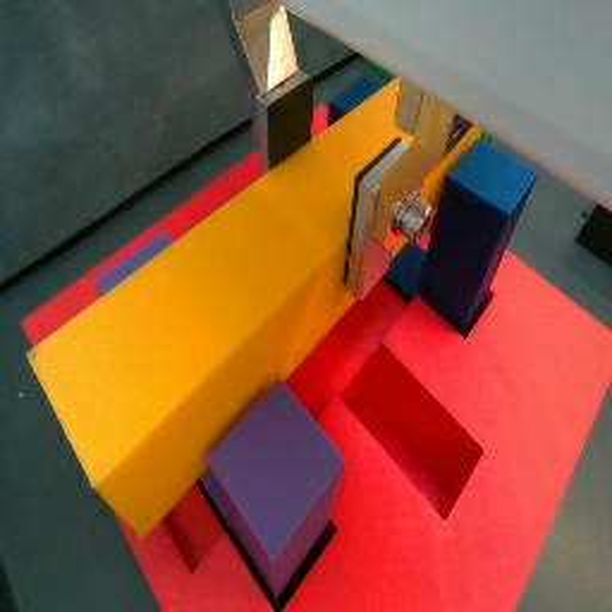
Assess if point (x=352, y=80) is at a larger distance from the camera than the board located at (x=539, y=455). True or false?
True
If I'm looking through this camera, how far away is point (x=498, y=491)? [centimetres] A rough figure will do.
16
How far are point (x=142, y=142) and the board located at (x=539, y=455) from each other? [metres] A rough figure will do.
0.32
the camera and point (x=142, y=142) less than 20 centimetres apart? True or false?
False
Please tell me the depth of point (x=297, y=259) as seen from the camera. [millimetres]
117
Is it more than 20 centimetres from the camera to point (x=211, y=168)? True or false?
True
